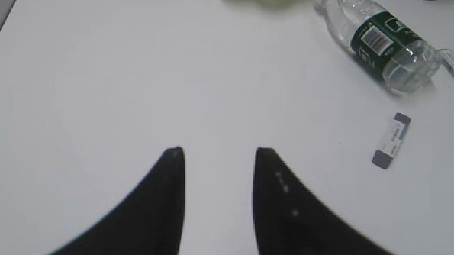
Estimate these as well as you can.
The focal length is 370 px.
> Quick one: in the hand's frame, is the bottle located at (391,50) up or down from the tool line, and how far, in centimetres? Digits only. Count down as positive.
4.5
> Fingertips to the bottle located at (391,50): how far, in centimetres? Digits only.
34.9
